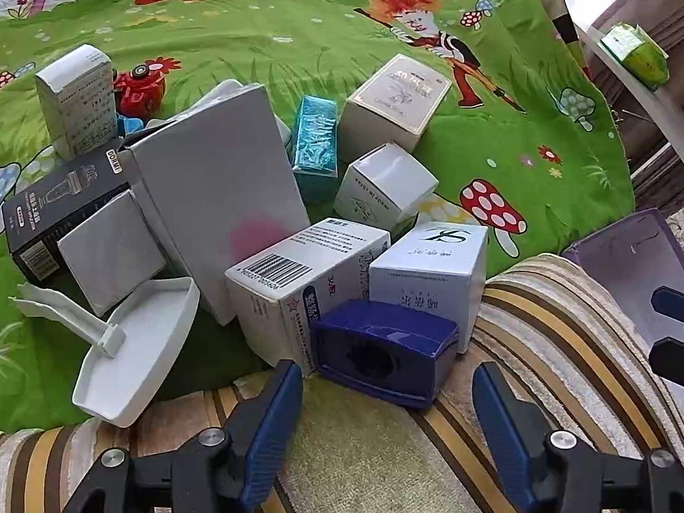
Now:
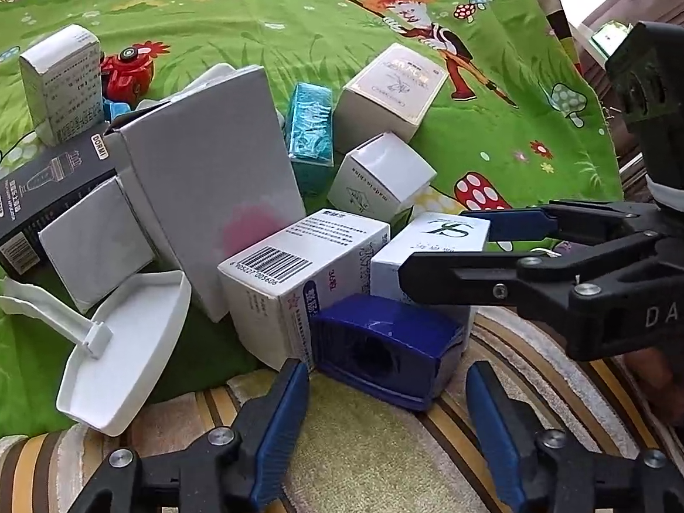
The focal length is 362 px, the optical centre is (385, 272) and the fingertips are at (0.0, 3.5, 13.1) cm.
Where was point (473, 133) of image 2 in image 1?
[480, 140]
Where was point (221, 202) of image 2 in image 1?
[228, 213]
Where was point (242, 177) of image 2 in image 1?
[246, 190]
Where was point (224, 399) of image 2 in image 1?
[230, 397]
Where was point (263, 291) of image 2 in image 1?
[265, 295]
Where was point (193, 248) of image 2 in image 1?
[201, 255]
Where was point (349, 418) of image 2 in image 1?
[343, 414]
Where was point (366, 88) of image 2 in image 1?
[368, 100]
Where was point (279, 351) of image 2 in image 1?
[281, 352]
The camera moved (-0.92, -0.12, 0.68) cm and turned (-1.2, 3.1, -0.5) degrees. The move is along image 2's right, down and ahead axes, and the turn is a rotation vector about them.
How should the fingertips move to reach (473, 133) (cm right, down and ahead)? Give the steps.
Same point in image 1: (480, 140)
Lens distortion: small
With the camera's turn undone = (480, 140) rotated by (1.2, -3.1, 0.5) degrees = (461, 134)
Parallax in x = 461 − 473 = -12 px
Pixels from centre = 461 − 385 = 76 px
Depth = (focal length × move right − pixels from centre × move ahead) ÷ parallax = (362 × (-0.92) − 76 × 0.68) ÷ (-12) = (-333.04 − 51.68) ÷ (-12) = -384.72 ÷ (-12) = 32.1 cm
Right of the camera ≈ 8.5 cm
Down from the camera ≈ -13.2 cm
Offset = (right, down, depth) − fingertips = (8.5, -13.2, 32.1) − (0.0, 3.5, 13.1) = (8.5, -16.7, 19.0) cm
If I closed now, would that point be between the fingertips? no
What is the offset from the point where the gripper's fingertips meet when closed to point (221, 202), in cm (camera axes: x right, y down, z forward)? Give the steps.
Same point in image 1: (228, 213)
Lens distortion: too large to triangulate
Estimated depth ≈ 12.6 cm
Right of the camera ≈ -6.2 cm
Down from the camera ≈ -2.7 cm
Offset = (right, down, depth) − fingertips = (-6.2, -2.7, 12.6) − (0.0, 3.5, 13.1) = (-6.2, -6.2, -0.5) cm
If I closed now, would that point be between the fingertips? no
